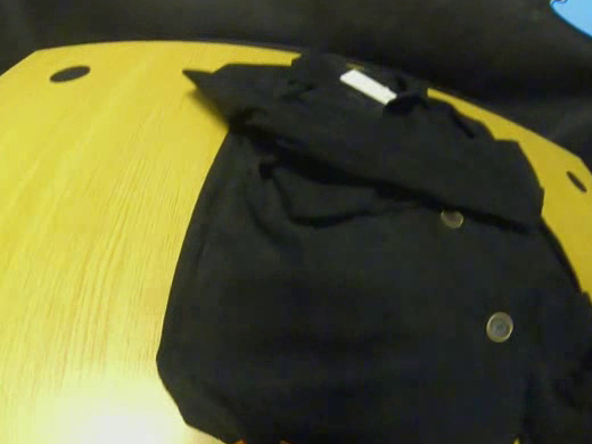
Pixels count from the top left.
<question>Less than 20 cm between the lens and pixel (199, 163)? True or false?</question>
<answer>false</answer>
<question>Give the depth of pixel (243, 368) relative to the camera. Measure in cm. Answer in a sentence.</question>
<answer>I'd say 16.3 cm.</answer>
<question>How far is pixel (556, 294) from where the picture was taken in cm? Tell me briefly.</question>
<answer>Roughly 25.6 cm.</answer>
